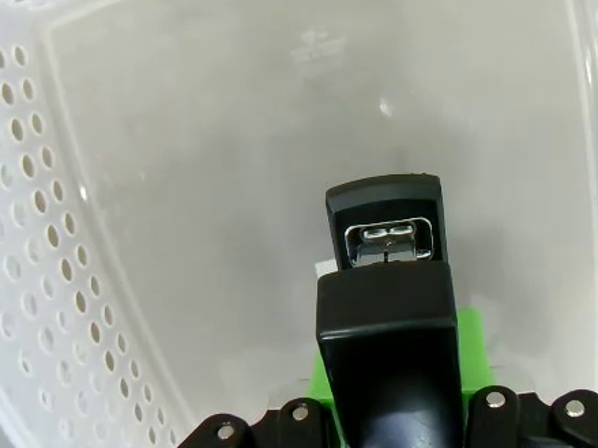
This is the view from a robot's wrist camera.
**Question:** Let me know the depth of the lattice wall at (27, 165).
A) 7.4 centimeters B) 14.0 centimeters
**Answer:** B

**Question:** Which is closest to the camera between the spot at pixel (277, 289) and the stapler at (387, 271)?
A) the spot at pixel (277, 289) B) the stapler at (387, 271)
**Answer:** B

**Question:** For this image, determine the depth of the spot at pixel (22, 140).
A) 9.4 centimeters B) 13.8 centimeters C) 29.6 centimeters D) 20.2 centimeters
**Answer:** B

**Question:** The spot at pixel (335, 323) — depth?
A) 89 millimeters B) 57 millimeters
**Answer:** A

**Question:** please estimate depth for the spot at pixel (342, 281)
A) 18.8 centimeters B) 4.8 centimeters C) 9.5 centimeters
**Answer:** C

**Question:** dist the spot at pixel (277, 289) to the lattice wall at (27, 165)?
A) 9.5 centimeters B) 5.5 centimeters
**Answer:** A

